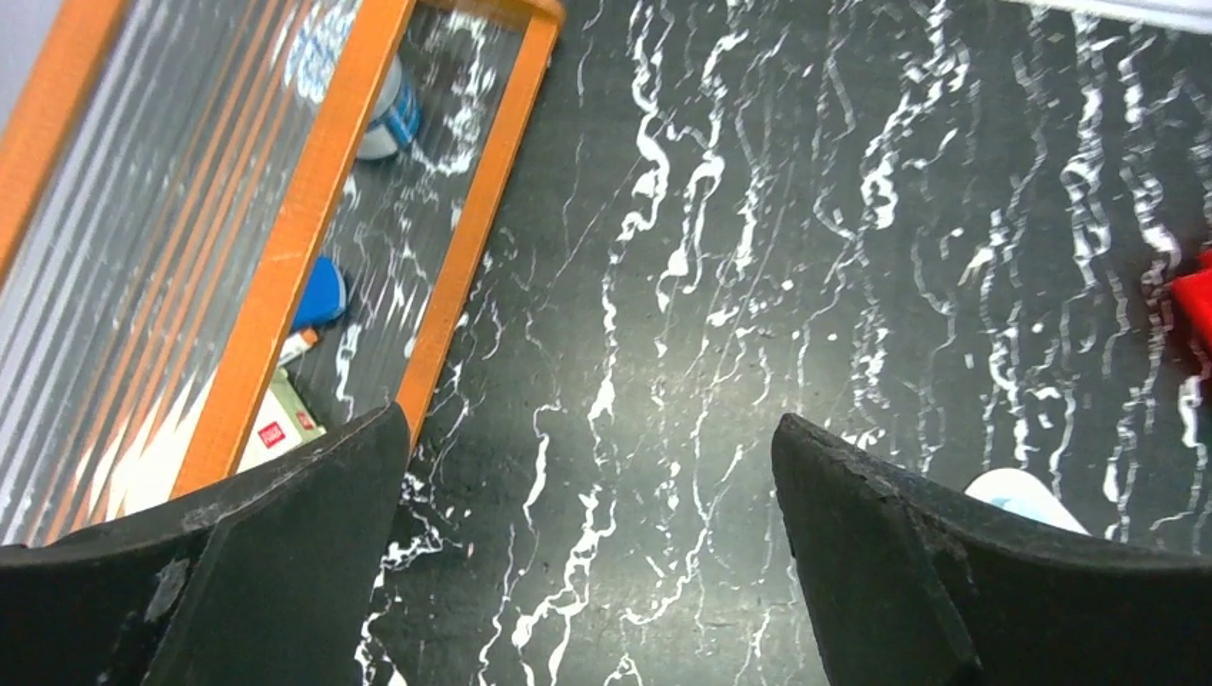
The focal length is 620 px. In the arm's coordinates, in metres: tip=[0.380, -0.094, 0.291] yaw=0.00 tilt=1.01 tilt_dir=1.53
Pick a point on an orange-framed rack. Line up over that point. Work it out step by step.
Orange-framed rack: pixel (470, 215)
Spot straight below the gripper: (564, 426)
Offset right in the image ≈ -0.065 m
Offset up in the image ≈ 0.140 m
Image right, in the arm's axes = (cos(yaw), sin(yaw)) = (cos(0.00), sin(0.00)) = (1.000, 0.000)
Image up, in the arm's axes = (-sin(yaw), cos(yaw)) = (0.000, 1.000)
Move = offset right × image right + offset up × image up = -0.065 × (1.000, 0.000) + 0.140 × (0.000, 1.000) = (-0.065, 0.140) m
New position = tip + move = (0.380, -0.094) + (-0.065, 0.140) = (0.315, 0.046) m
Length of the move = √((-0.065)² + 0.140²) = 0.154 m
Already lined up (within 0.02 m)? 0.154 ≥ 0.02, so no
